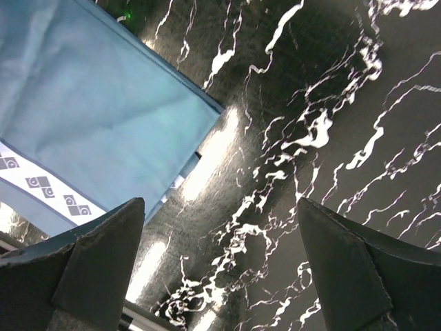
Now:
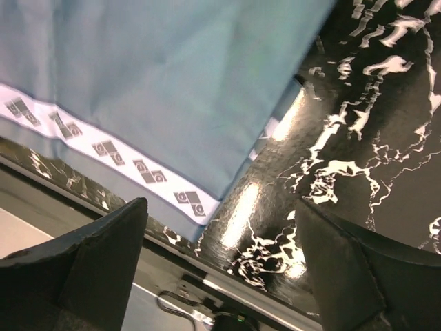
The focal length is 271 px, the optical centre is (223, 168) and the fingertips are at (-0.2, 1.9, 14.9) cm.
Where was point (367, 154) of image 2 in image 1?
[265, 221]
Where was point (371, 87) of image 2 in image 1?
[268, 184]
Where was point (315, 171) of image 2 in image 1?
[234, 230]
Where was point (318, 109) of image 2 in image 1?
[239, 192]
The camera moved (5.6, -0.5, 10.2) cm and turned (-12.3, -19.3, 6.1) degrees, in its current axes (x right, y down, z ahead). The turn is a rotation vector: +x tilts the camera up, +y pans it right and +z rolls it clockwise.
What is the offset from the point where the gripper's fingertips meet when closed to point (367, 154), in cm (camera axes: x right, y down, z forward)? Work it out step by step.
Same point in image 1: (265, 221)
Lens distortion: small
With the camera's turn undone = (265, 221) rotated by (12.3, 19.3, -6.1) degrees = (369, 154)
Disparity in x = 369 - 367 = 2 px, too small to triangulate
Depth ≈ 19.6 cm
Right of the camera ≈ 10.6 cm
Down from the camera ≈ -1.0 cm
Offset = (right, down, depth) - fingertips = (10.6, -1.0, 19.6) - (-0.2, 1.9, 14.9) = (10.8, -2.9, 4.7) cm
Would the fingertips close on that exact spot? no
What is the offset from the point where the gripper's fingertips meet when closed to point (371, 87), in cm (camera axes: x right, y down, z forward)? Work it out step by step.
Same point in image 1: (268, 184)
Lens distortion: small
With the camera's turn undone = (268, 184) rotated by (12.3, 19.3, -6.1) degrees = (371, 112)
Disparity in y = 112 - 87 = 25 px
Pixels from centre = 112 - 168 = -56 px
Depth = (focal length * move down - pixels from centre * move ahead) / disparity = (271 * (-0.5) - (-56) * 10.2) / 25 = (-135.5 - (-571.2)) / 25 = 435.7 / 25 = 17.4 cm
Right of the camera = (x - centre x) * depth / focal length = (371 - 223) * 17.4 / 271 = 9.5 cm
Down from the camera = (y - centre y) * depth / focal length = (87 - 168) * 17.4 / 271 = -5.2 cm
Offset = (right, down, depth) - fingertips = (9.5, -5.2, 17.4) - (-0.2, 1.9, 14.9) = (9.7, -7.1, 2.5) cm
Would the fingertips close on that exact spot? no
